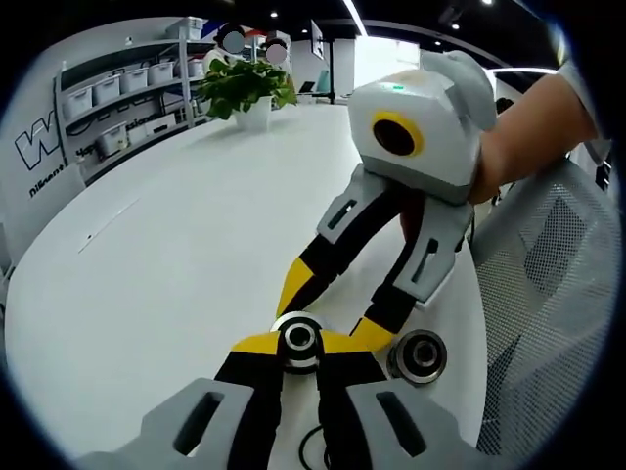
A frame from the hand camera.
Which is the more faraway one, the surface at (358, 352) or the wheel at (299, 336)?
wheel at (299, 336)
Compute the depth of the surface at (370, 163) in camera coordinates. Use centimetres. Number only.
12.4
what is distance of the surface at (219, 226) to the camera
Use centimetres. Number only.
23.8
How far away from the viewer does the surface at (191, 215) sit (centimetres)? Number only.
25.8
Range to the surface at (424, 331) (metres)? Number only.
0.120
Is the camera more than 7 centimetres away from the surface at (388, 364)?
yep
